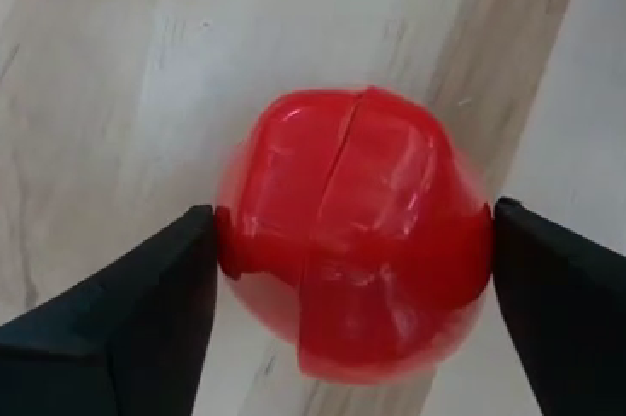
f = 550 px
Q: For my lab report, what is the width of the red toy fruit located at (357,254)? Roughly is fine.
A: ~4 centimeters
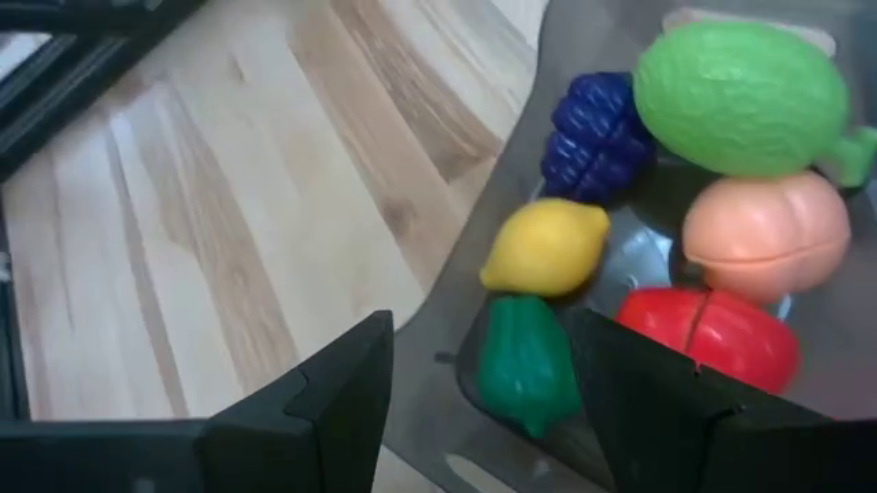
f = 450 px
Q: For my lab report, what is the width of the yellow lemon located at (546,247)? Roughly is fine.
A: ~5 centimeters
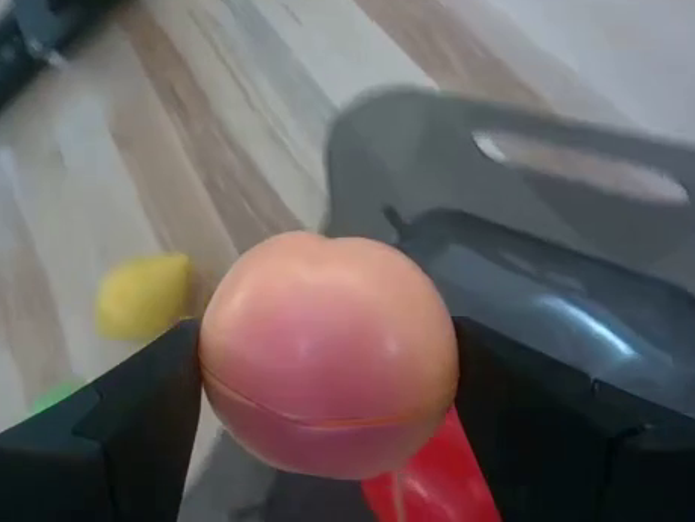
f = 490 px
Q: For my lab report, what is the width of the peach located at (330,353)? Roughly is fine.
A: ~5 centimeters
